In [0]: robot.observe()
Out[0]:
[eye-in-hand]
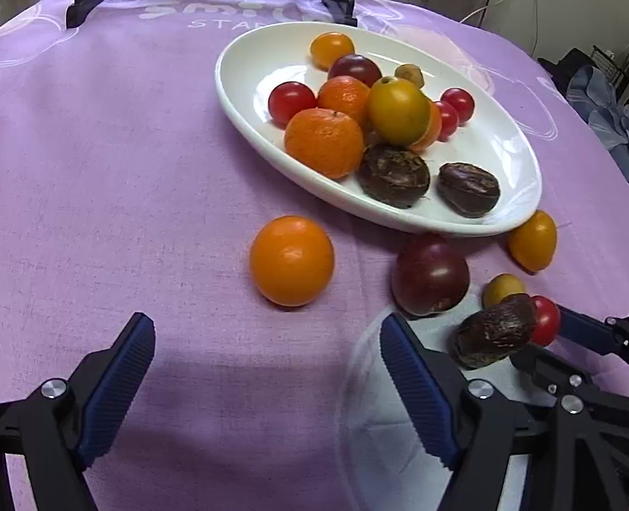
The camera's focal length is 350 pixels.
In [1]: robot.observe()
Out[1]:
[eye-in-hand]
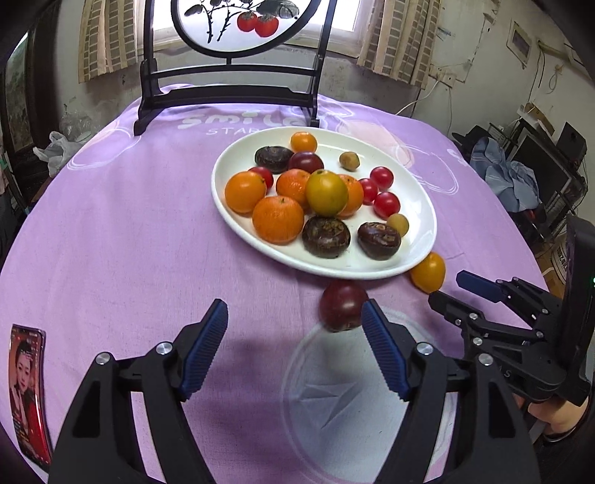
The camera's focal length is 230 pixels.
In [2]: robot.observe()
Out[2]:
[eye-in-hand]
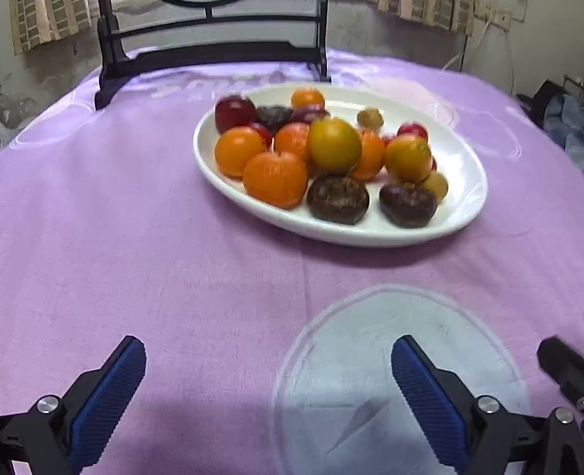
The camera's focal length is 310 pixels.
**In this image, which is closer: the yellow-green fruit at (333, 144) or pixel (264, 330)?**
Pixel (264, 330).

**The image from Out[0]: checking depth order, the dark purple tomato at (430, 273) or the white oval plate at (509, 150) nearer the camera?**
The dark purple tomato.

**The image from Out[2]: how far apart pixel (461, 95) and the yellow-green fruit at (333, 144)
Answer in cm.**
42.0 cm.

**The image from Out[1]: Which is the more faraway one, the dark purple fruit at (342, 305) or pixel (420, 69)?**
Pixel (420, 69).

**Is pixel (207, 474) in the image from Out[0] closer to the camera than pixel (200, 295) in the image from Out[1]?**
Yes.

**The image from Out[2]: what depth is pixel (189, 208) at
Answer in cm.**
22.4 cm.

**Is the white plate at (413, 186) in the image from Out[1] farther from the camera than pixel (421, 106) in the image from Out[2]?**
No.

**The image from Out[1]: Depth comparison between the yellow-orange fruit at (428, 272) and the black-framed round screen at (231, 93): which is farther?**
The black-framed round screen.

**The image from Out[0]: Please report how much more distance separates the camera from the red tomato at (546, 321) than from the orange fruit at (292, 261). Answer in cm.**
2.6 cm.

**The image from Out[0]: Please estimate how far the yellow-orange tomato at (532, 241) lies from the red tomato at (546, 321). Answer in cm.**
5.5 cm.

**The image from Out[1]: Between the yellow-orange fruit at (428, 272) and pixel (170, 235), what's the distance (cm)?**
24.8 cm.

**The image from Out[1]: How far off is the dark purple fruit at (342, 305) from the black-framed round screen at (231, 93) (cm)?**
43.3 cm.

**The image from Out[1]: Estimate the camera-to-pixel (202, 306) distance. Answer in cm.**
16.5 cm.

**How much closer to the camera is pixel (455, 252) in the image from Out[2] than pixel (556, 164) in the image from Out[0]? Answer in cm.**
9.8 cm.

